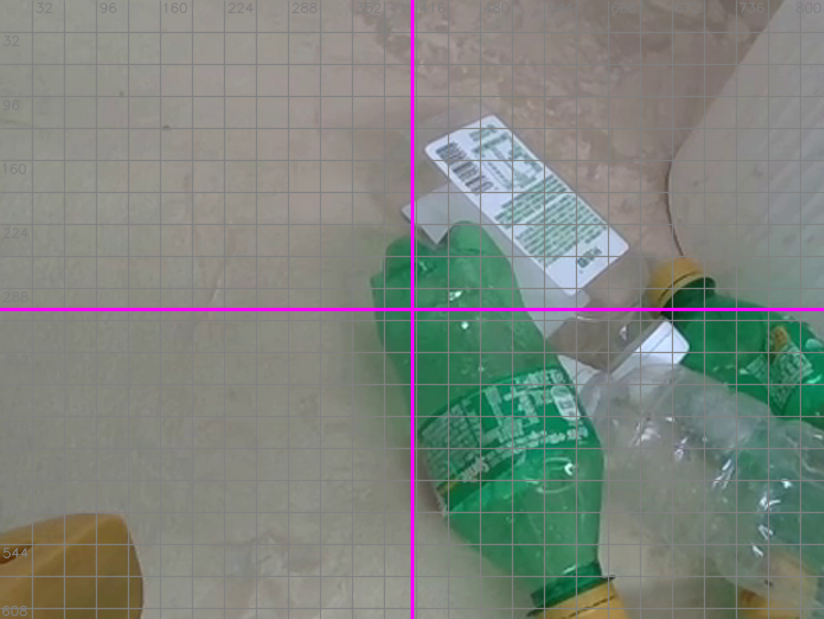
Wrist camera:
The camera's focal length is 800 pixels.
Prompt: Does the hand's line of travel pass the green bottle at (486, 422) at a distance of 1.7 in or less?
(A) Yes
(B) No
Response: (B) No

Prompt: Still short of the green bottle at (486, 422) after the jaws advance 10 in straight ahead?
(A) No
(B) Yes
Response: (A) No

